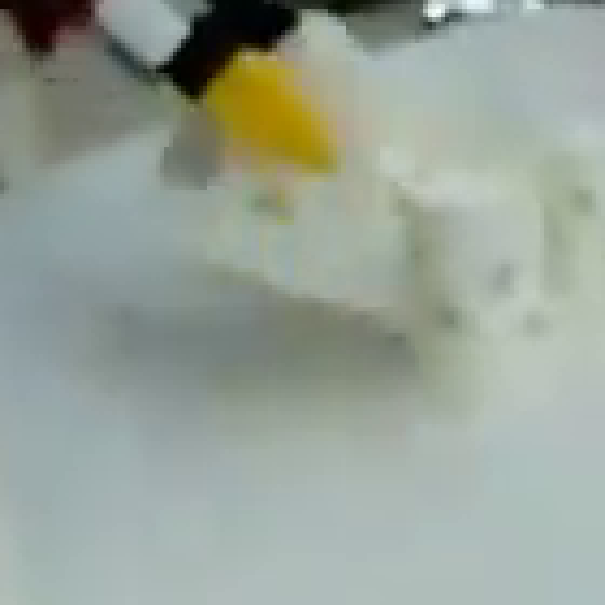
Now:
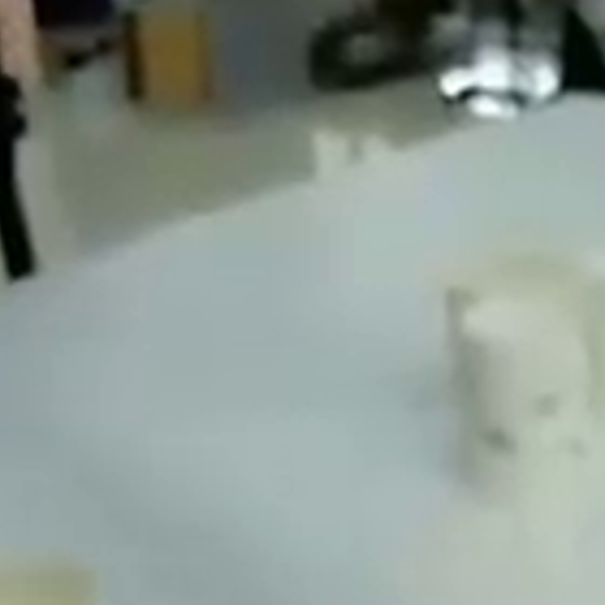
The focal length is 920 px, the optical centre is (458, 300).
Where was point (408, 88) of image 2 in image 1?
[389, 10]
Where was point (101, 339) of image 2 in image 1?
[58, 248]
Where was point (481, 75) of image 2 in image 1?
out of view
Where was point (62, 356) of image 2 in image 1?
[18, 267]
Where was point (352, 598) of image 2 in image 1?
[298, 492]
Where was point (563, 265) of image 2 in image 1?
[522, 143]
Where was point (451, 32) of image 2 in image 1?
out of view
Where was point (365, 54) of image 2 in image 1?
out of view
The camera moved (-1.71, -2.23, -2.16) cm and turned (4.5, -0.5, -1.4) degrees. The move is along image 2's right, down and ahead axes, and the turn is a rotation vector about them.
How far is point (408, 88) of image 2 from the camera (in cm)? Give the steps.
Same point in image 1: (389, 10)
Lens distortion: too large to triangulate
Depth ≈ 590.7 cm
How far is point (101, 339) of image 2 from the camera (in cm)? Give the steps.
Same point in image 1: (58, 248)
Lens distortion: too large to triangulate
Depth ≈ 60.0 cm
